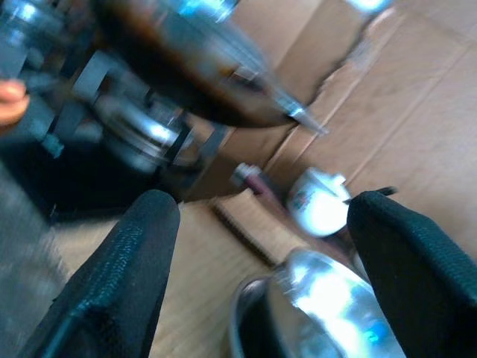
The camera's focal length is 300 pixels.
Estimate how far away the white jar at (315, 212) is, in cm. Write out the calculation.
Physical span: about 11.7 cm
Opposite edges: (310, 235), (326, 172)
Span in the image = sqrt((326 - 310)^2 + (235 - 172)^2) = 65 px
Distance = focal length * physical span / span in the image = 300 * 11.7 / 65 = 54.0 cm
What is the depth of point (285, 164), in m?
0.651
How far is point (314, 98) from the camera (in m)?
0.631
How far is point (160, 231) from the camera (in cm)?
8.0
